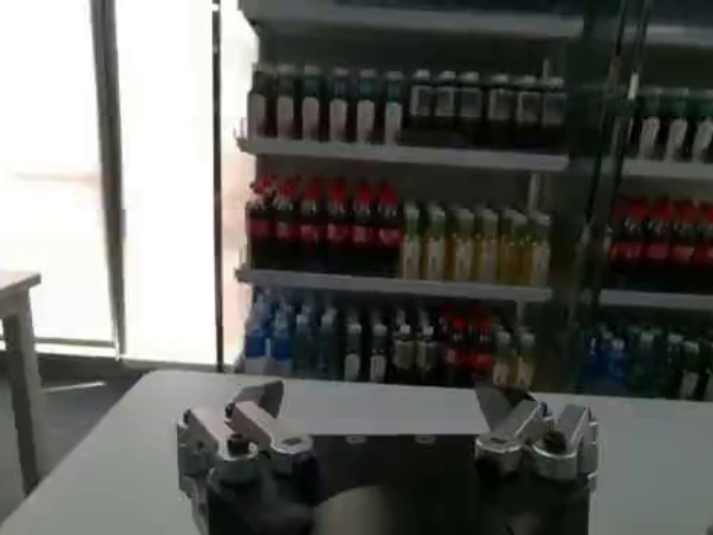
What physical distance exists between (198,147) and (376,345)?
1118 mm

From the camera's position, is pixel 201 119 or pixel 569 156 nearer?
pixel 569 156

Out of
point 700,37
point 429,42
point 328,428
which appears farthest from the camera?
point 429,42

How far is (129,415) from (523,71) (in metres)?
1.550

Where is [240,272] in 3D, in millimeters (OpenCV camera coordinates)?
(-324, 14, 1334)

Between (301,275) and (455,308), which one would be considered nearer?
(301,275)

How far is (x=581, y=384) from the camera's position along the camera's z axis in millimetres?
1302

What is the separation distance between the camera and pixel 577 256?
122.6 centimetres

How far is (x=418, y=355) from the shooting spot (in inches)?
54.33

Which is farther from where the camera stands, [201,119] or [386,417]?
[201,119]

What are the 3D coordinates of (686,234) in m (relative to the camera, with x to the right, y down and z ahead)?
(0.906, -0.090, 1.316)

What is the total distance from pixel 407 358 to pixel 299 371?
0.314m

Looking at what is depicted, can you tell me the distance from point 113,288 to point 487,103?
1.637 metres

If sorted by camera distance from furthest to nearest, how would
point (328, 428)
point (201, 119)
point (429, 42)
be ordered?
point (201, 119) → point (429, 42) → point (328, 428)

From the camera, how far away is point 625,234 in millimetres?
1333

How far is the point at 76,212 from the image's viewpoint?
199.9 cm

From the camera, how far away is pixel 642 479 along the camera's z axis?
454mm

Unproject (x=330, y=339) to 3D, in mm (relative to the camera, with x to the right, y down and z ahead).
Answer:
(-76, 207, 1381)

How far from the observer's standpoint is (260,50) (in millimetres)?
1579

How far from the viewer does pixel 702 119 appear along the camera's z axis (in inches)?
50.51

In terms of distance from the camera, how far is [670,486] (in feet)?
1.461

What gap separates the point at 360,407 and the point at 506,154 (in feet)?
3.077

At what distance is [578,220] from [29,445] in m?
1.401
